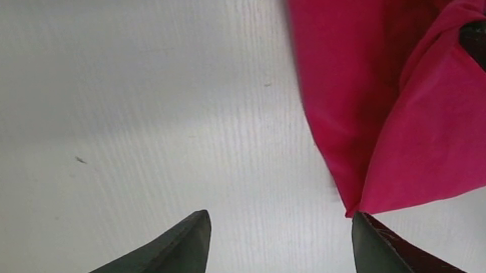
Distance from the fingertips to the pink cloth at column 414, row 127: 13.9 cm.
